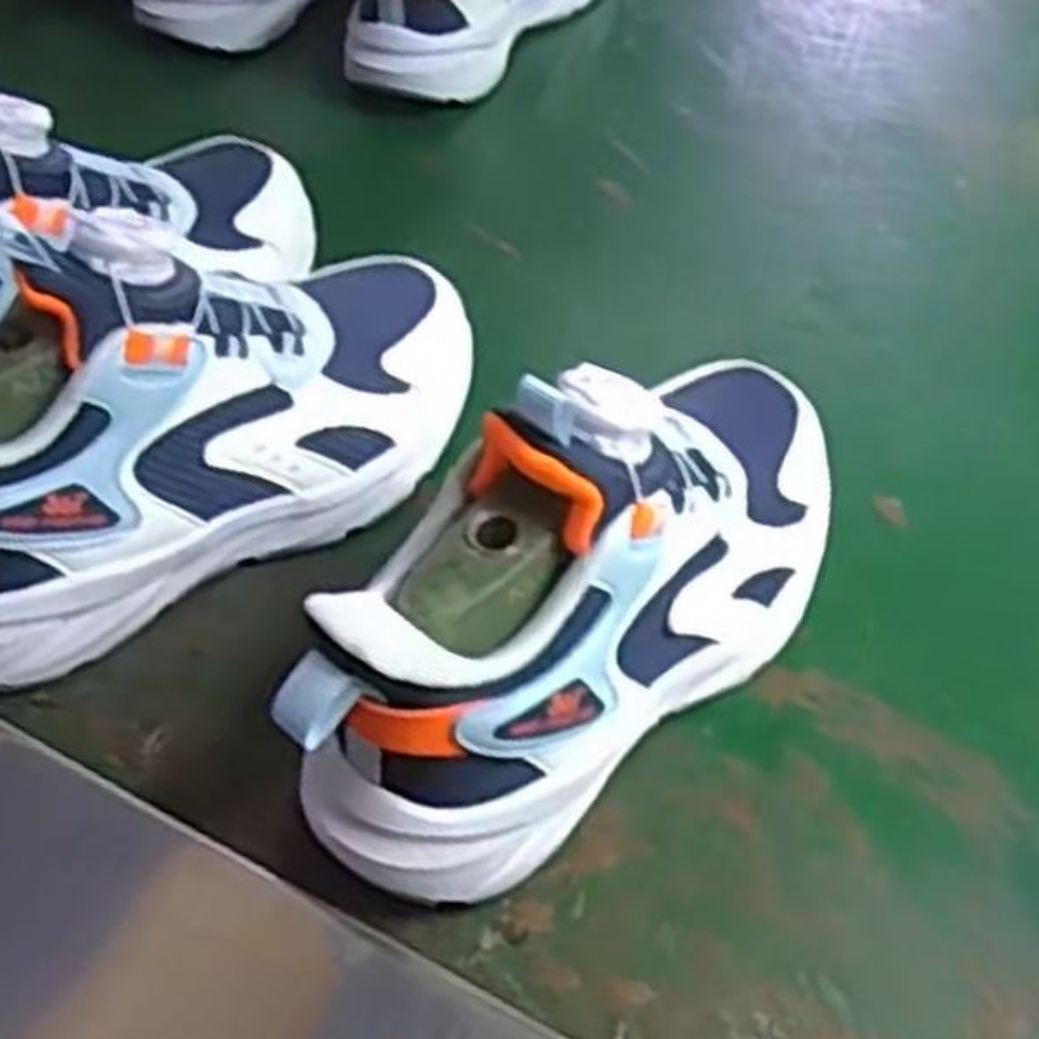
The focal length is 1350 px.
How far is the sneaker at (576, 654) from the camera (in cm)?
38.0
